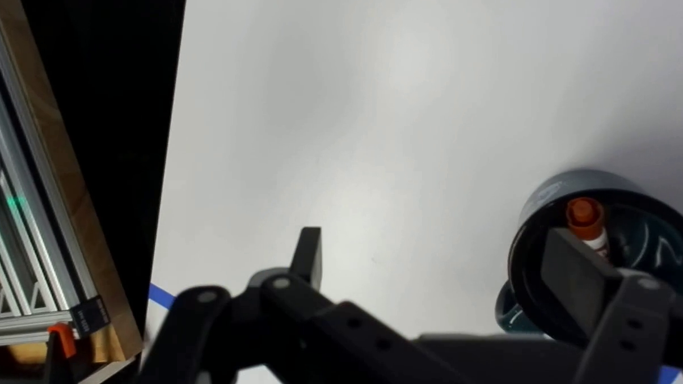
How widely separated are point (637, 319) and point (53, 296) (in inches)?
23.94

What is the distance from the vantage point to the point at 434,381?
0.235 feet

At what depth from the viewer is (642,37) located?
0.280m

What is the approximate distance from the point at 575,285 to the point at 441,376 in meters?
0.086

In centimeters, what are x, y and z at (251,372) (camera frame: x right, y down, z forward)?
(-10.9, 21.7, 50.2)

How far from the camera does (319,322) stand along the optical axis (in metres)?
0.091

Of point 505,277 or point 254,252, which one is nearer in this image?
point 505,277

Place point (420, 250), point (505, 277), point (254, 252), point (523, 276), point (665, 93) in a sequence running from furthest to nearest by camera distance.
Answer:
point (254, 252)
point (420, 250)
point (505, 277)
point (665, 93)
point (523, 276)

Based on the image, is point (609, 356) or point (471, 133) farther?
point (471, 133)

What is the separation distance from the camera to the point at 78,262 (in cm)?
52.5

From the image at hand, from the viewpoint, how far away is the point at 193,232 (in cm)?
48.4

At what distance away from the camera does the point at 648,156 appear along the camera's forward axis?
0.293 metres

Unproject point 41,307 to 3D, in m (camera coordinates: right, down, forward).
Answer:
(-0.377, 0.145, 0.533)

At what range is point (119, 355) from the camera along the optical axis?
555 millimetres

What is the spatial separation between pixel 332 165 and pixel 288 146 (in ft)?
0.162

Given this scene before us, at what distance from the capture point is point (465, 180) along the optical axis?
1.144 feet

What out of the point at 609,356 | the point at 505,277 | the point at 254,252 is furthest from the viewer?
the point at 254,252

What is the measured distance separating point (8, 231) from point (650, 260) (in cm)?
65.3

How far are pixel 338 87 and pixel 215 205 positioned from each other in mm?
194

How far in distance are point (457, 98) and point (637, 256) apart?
0.169m

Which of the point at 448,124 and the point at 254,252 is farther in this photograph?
the point at 254,252

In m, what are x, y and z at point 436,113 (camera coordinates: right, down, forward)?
(0.079, -0.066, 0.346)

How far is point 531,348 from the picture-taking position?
9.1 centimetres
